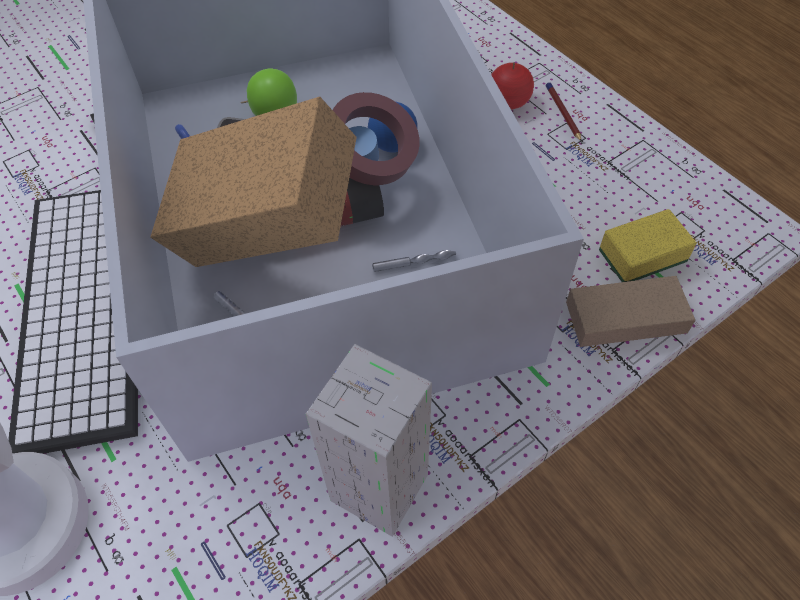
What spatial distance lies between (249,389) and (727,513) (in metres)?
1.241

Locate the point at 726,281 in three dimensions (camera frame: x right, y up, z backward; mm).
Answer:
(391, 22, -872)

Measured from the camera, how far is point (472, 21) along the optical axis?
45.74 inches

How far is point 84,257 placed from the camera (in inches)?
34.87

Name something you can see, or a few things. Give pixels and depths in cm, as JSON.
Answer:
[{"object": "box", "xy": [629, 311], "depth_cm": 81.5}, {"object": "keyboard", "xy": [69, 336], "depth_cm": 82.3}]

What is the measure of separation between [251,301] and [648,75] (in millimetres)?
1872

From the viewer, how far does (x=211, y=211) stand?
27.80 inches

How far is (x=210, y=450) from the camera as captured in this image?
29.50 inches

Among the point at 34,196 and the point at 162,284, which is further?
the point at 34,196

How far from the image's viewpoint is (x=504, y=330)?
0.726m

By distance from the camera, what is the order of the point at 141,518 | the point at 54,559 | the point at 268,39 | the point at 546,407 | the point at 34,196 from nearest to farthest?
the point at 54,559
the point at 141,518
the point at 546,407
the point at 34,196
the point at 268,39

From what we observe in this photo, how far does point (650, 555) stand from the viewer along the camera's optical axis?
1480 millimetres

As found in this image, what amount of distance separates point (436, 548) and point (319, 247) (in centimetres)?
84.1

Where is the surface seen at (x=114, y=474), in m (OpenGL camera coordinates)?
(-0.294, -0.180, -0.749)

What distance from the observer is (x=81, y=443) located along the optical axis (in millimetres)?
759

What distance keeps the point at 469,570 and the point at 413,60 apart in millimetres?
998

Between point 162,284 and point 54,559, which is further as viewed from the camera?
point 162,284

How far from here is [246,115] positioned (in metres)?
1.043
